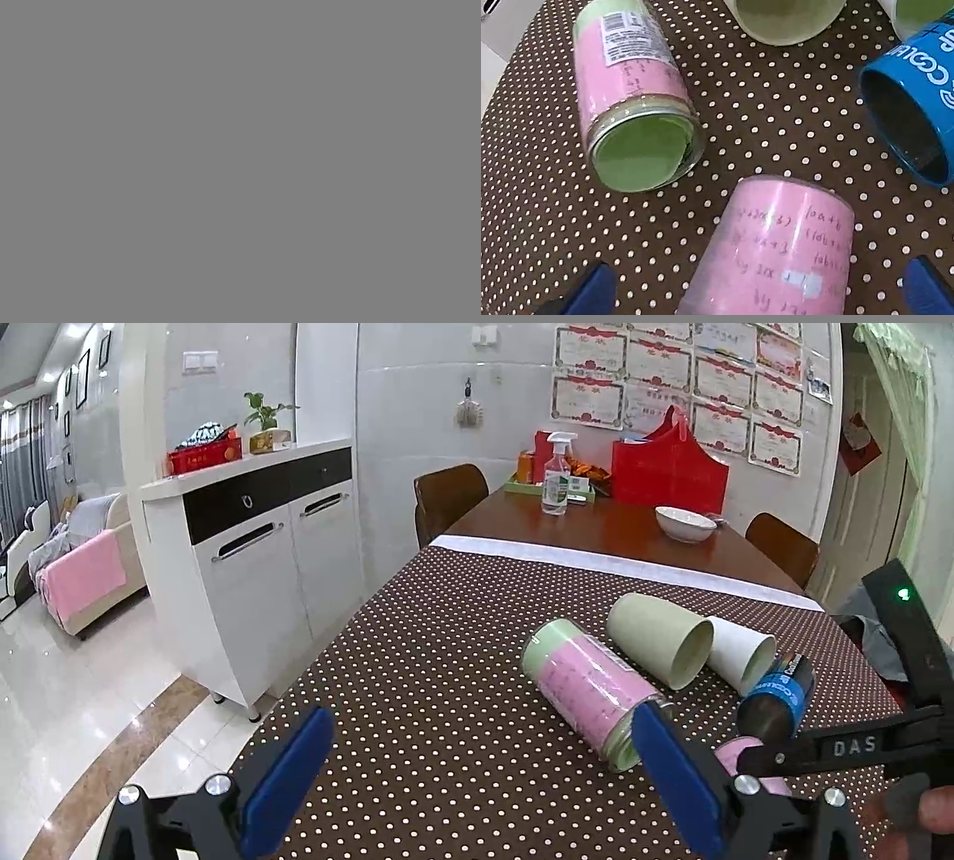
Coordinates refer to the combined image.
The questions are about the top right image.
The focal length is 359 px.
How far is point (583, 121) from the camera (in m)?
0.186
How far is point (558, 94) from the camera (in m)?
0.305
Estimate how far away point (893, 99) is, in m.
0.175
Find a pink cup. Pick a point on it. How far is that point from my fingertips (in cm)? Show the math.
Where the fingertips would meet: at (763, 260), depth: about 12.9 cm
Pink cup: at (775, 273), depth: about 12.4 cm
Forward = object depth - fingertip depth = 12.4 - 12.9 = -0.5 cm
Right of the fingertips: about 0.4 cm
Down from the fingertips: about 0.3 cm
Total distance = sqrt(forward^2 + right^2 + down^2) = sqrt((-0.5)^2 + 0.4^2 + 0.3^2) = 0.7 cm
